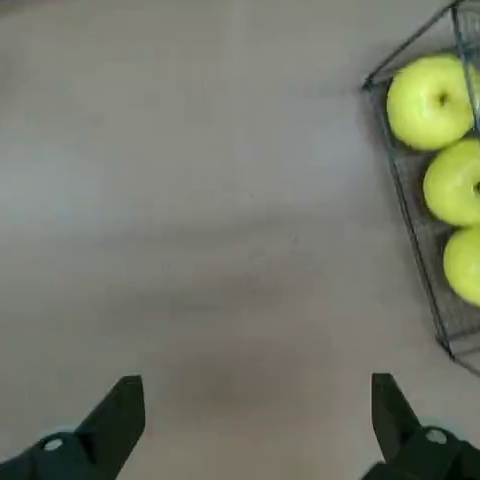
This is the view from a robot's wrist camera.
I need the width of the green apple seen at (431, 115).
My estimate is 9.2 cm.
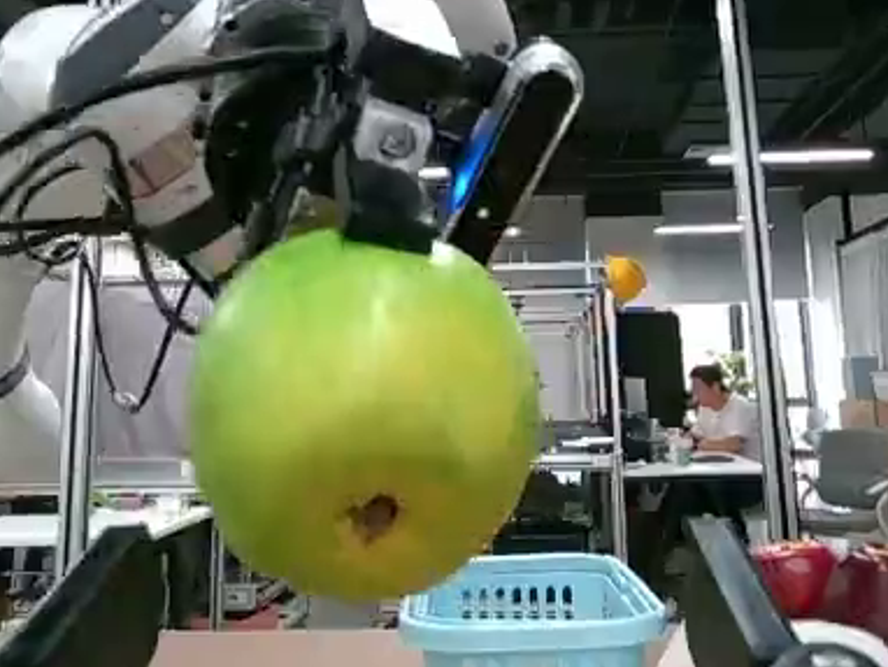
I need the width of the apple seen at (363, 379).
My estimate is 8.3 cm.
